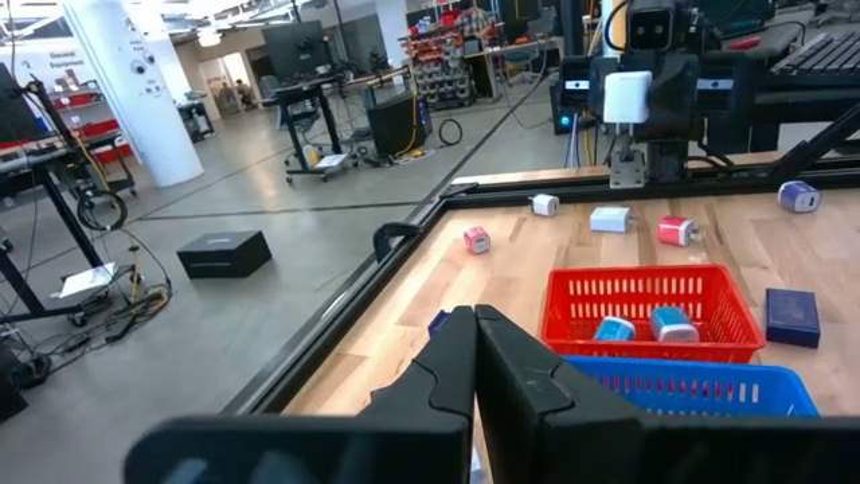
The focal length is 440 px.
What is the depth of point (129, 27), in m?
4.444
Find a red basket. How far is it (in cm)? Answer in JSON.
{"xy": [593, 293], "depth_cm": 42.9}
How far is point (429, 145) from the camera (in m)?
4.625
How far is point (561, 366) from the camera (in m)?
0.072
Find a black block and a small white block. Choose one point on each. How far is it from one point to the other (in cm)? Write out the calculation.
Black block: at (225, 254), depth: about 272.9 cm
Small white block: at (610, 217), depth: about 60.0 cm
Gap across the image: about 156.3 cm
Depth gap = 272.9 - 60.0 = 212.9 cm
Straight-line distance = sqrt(gap across the image^2 + depth gap^2) = sqrt(156.3^2 + 212.9^2) = 264.1 cm
